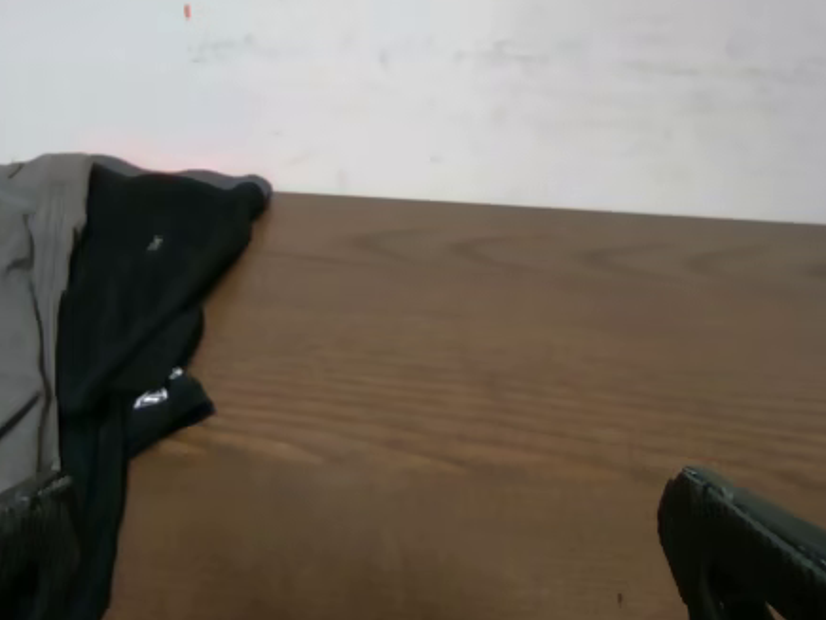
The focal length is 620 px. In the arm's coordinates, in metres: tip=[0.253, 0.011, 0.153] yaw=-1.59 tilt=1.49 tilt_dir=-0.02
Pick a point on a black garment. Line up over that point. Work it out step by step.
Black garment: at (169, 222)
Going straight down, the gripper lands: below the image
Error right in the image ≈ -0.159 m
Error up in the image ≈ 0.383 m
Image right, in the arm's axes = (cos(yaw), sin(yaw)) = (cos(-1.59), sin(-1.59)) = (-0.019, -1.000)
Image up, in the arm's axes = (-sin(yaw), cos(yaw)) = (1.000, -0.019)
Move = error right × image right + error up × image up = -0.159 × (-0.019, -1.000) + 0.383 × (1.000, -0.019) = (0.386, 0.152) m
New position = tip + move = (0.253, 0.011) + (0.386, 0.152) = (0.639, 0.163) m
Length of the move = √(0.386² + 0.152²) = 0.415 m
Lined up already (within 0.02 m)? 0.415 ≥ 0.02, so no
